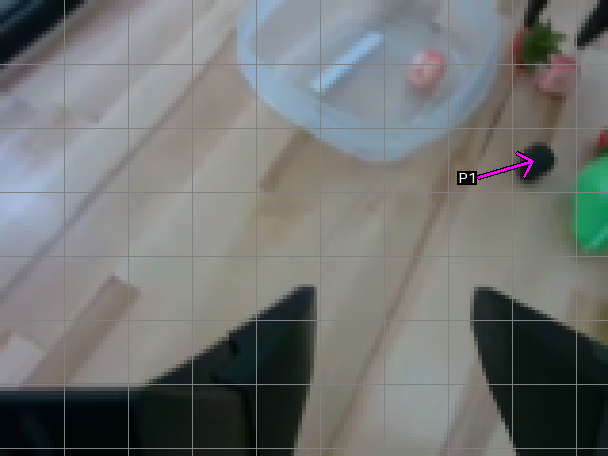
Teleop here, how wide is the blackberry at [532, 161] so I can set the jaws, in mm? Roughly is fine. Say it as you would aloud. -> twenty-nine millimetres
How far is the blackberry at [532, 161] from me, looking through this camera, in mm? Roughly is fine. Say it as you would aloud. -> two hundred eighty-five millimetres
